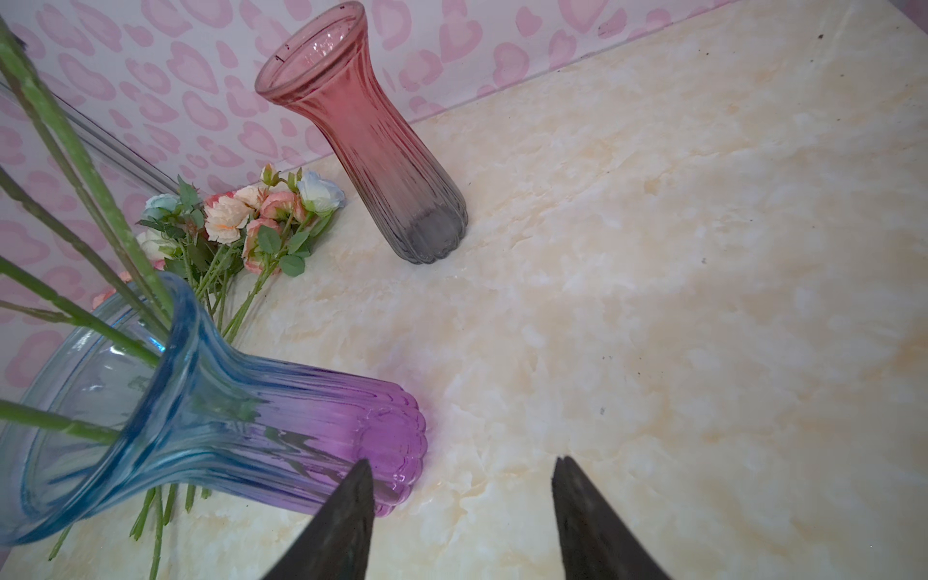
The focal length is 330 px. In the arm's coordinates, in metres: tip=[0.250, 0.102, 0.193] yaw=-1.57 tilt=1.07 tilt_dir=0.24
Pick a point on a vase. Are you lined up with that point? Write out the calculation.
Vase: pixel (317, 77)
Spot straight below the gripper: (556, 493)
Error right in the picture ≈ -0.091 m
Error up in the picture ≈ 0.225 m
Picture right, in the arm's axes = (cos(yaw), sin(yaw)) = (cos(-1.57), sin(-1.57)) = (0.001, -1.000)
Picture up, in the arm's axes = (-sin(yaw), cos(yaw)) = (1.000, 0.001)
Move = error right × picture right + error up × picture up = -0.091 × (0.001, -1.000) + 0.225 × (1.000, 0.001) = (0.225, 0.091) m
New position = tip + move = (0.250, 0.102) + (0.225, 0.091) = (0.475, 0.193) m
Length of the move = √(0.225² + 0.091²) = 0.243 m
Lined up (within 0.02 m)? 0.243 ≥ 0.02, so no
